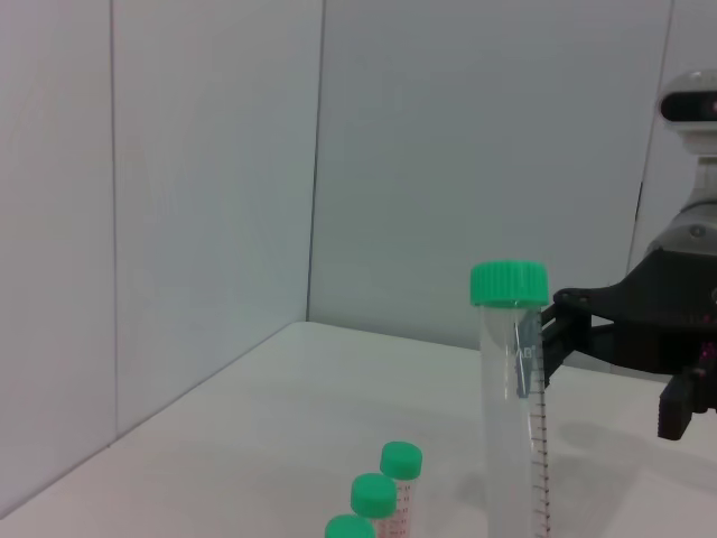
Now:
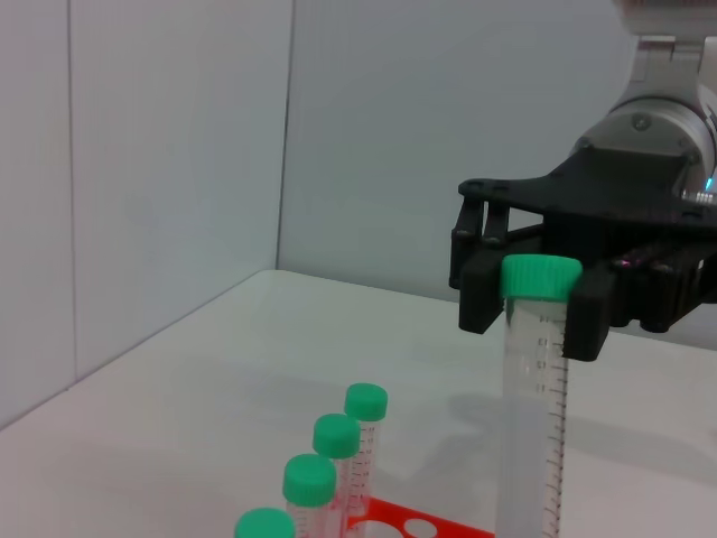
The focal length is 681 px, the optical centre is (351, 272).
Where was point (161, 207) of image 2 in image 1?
[198, 266]
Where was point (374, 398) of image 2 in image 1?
[409, 458]
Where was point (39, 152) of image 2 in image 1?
[87, 221]
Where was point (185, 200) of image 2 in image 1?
[220, 257]
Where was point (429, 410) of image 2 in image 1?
[463, 463]
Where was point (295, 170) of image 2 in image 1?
[324, 224]
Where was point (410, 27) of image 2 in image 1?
[434, 86]
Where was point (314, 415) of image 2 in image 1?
[348, 469]
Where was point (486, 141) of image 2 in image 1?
[511, 193]
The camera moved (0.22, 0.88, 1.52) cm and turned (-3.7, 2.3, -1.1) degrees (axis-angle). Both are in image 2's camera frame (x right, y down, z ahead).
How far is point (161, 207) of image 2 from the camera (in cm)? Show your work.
Match in image 1: (198, 266)
Lens distortion: small
Without the rotation = (198, 266) rotated by (3.7, -2.3, 1.1) degrees = (169, 218)
Parallax in y = 218 - 207 = 11 px
Pixels from centre = 218 - 272 = -54 px
Depth = (focal length * move down - pixels from centre * move ahead) / parallax = (681 * 0.88 - (-54) * 1.52) / 11 = (599.28 - (-82.08)) / 11 = 681.36 / 11 = 61.9 cm
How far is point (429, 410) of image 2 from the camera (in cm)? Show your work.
Match in image 1: (463, 463)
Lens distortion: small
Without the rotation = (463, 463) rotated by (3.7, -2.3, 1.1) degrees = (430, 417)
Parallax in y = 417 - 410 = 7 px, too small to triangulate
Depth ~ 56.5 cm
